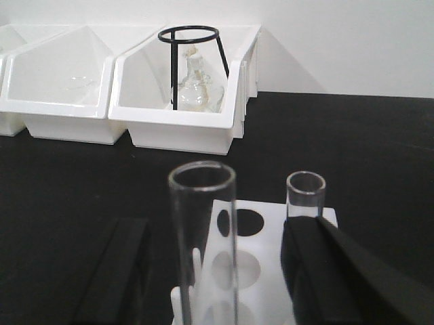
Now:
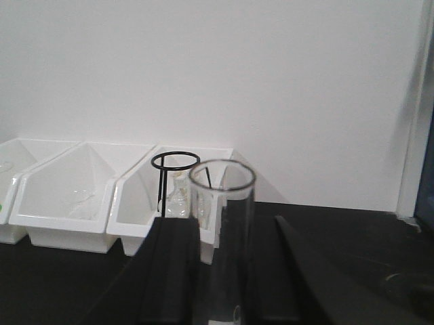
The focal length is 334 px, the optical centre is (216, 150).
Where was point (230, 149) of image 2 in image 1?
[256, 26]
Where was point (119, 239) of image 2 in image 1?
[126, 130]
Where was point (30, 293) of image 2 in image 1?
[27, 184]
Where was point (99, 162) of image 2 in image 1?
[102, 48]
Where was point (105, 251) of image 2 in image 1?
[112, 142]
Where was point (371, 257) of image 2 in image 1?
[430, 147]
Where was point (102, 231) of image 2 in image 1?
[103, 116]
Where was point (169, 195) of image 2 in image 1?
[182, 80]
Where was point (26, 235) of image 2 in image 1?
[25, 127]
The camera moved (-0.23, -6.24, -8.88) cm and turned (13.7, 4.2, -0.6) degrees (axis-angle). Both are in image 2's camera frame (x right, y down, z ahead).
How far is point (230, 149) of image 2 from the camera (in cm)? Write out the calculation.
Same point in image 1: (256, 26)
Lens distortion: small
Corrected for the turn = (256, 26) rotated by (-13.7, -4.2, 0.6) degrees = (231, 112)
Shift in y = 112 - 149 = -37 px
Pixels from centre = 112 - 150 = -38 px
Depth = (focal length * move down - pixels from centre * move ahead) / shift = (334 * (-6.24) - (-38) * (-8.88)) / (-37) = (-2084.16 - 337.44) / (-37) = -2421.6 / (-37) = 65.4 cm
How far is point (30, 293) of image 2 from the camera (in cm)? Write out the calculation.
Same point in image 1: (27, 184)
Lens distortion: small
Corrected for the turn = (27, 184) rotated by (-13.7, -4.2, 0.6) degrees = (-20, 270)
Shift in x = -20 - 30 = -50 px
Pixels from centre = -20 - 216 = -236 px
Depth = (focal length * move right - pixels from centre * move ahead) / shift = (334 * (-0.23) - (-236) * (-8.88)) / (-50) = (-76.82 - 2095.68) / (-50) = -2172.5 / (-50) = 43.5 cm
